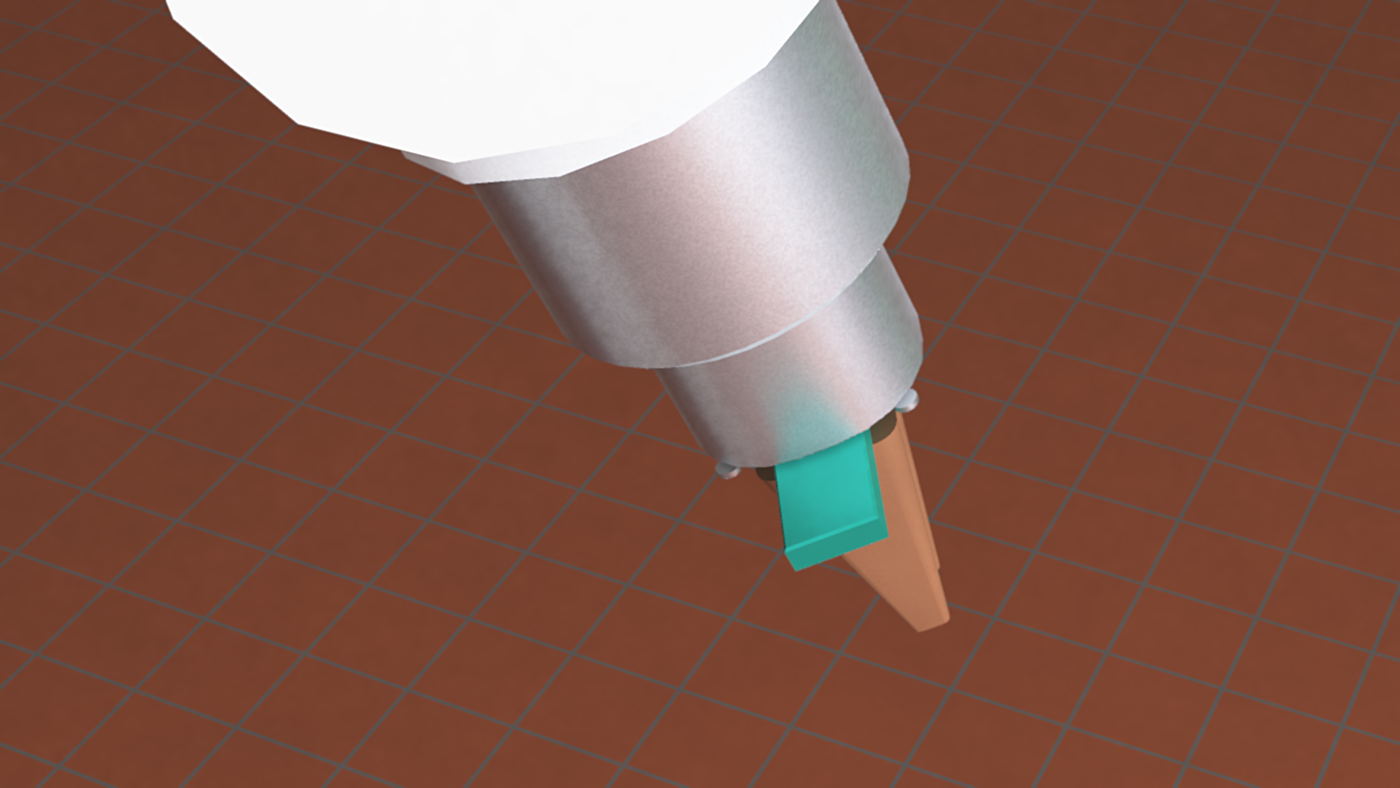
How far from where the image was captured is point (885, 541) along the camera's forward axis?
19.53 inches

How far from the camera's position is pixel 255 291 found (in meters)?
1.269

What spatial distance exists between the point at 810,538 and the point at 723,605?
2.056 feet

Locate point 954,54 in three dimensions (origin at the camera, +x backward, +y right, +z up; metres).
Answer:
(-1.474, 0.146, 0.194)

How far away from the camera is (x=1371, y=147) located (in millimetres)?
1391

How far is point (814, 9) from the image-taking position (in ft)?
1.390

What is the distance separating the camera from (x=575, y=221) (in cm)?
42.3

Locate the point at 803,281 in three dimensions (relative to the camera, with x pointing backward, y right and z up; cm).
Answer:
(-43.3, 1.7, 1.9)

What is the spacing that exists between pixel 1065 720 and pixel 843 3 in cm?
62.2

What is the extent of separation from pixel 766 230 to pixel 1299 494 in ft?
2.505

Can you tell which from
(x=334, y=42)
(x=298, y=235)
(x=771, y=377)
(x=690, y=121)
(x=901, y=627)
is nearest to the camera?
(x=334, y=42)

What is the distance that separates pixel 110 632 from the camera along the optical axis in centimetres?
106.1

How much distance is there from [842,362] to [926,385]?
0.754 metres

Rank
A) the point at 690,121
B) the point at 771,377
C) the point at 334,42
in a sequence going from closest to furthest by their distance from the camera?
the point at 334,42
the point at 690,121
the point at 771,377

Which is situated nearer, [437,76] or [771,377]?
[437,76]

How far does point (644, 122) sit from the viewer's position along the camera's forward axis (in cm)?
40.0

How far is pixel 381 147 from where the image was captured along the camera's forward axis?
138.4 cm

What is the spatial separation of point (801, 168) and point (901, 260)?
0.876m

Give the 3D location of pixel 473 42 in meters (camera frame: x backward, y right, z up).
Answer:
(-0.366, -0.032, 0.050)

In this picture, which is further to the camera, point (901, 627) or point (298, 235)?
point (298, 235)

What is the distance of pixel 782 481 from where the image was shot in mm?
468

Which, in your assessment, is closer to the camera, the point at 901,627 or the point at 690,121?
the point at 690,121

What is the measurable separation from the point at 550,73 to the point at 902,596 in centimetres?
17.3
